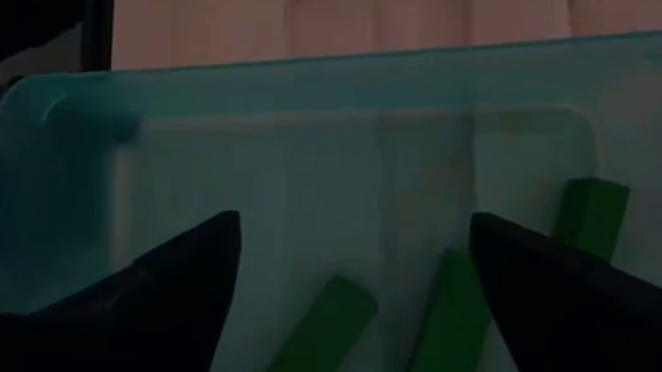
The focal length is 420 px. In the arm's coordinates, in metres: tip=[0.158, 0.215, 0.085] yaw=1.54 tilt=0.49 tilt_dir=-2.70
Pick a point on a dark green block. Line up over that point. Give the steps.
Dark green block: at (595, 198)
Going straight down, the gripper lands at: (385, 208)
Error right in the image ~ 0.085 m
Error up in the image ~ 0.007 m
Image right, in the arm's axes = (cos(yaw), sin(yaw)) = (cos(1.54), sin(1.54)) = (0.031, 1.000)
Image up, in the arm's axes = (-sin(yaw), cos(yaw)) = (-1.000, 0.031)
Move = error right * image right + error up * image up = 0.085 * (0.031, 1.000) + 0.007 * (-1.000, 0.031) = (-0.004, 0.085) m
New position = tip + move = (0.158, 0.215) + (-0.004, 0.085) = (0.154, 0.300) m
Distance to move = sqrt((-0.004)**2 + 0.085**2) = 0.085 m
Lined up before the move (within 0.02 m)? 0.085 >= 0.02, so no
